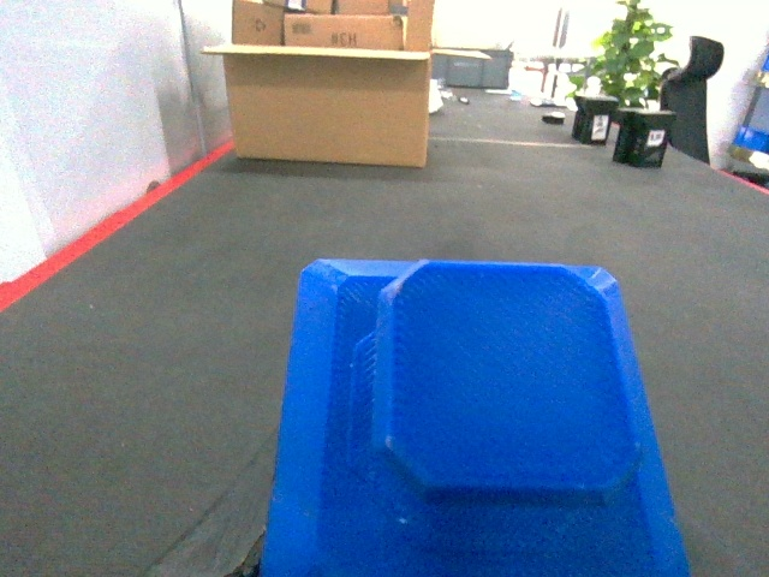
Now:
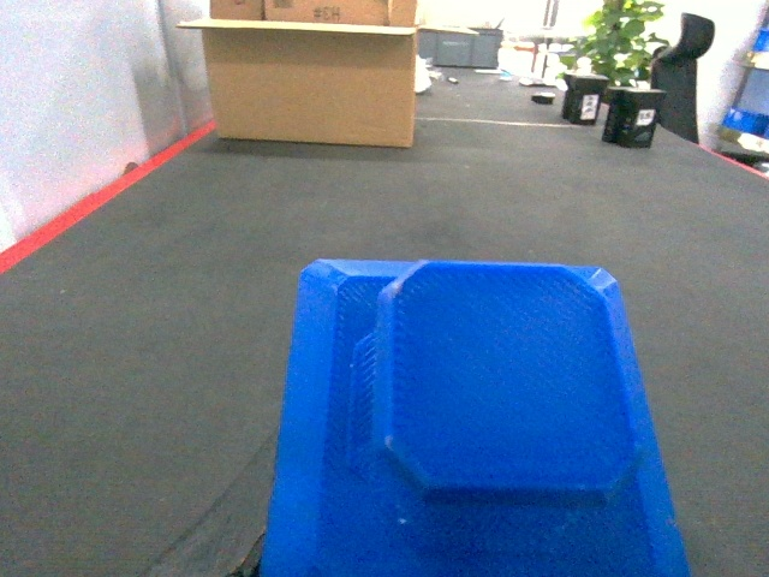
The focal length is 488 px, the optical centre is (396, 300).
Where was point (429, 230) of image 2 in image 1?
[442, 248]
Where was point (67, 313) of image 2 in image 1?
[95, 326]
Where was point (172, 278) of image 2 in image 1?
[194, 293]
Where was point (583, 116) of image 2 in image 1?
[593, 136]
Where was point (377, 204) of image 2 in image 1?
[392, 223]
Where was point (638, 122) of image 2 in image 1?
[649, 142]
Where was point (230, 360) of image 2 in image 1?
[251, 373]
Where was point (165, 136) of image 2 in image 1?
[186, 156]
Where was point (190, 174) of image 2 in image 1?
[210, 193]
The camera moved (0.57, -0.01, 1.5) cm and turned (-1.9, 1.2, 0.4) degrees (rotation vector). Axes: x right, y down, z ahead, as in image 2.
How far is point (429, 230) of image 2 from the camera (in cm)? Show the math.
Match in image 1: (442, 248)
Lens distortion: small
With the camera's turn undone = (442, 248) rotated by (1.9, -1.2, -0.4) degrees = (431, 231)
Shift in x = 431 − 429 = 2 px, too small to triangulate
Depth ≈ 73.2 cm
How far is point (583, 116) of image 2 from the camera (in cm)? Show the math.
Match in image 1: (593, 136)
Lens distortion: small
With the camera's turn undone = (593, 136) rotated by (1.9, -1.2, -0.4) degrees = (582, 118)
Shift in y = 118 − 116 = 2 px, too small to triangulate
Depth ≈ 148.0 cm
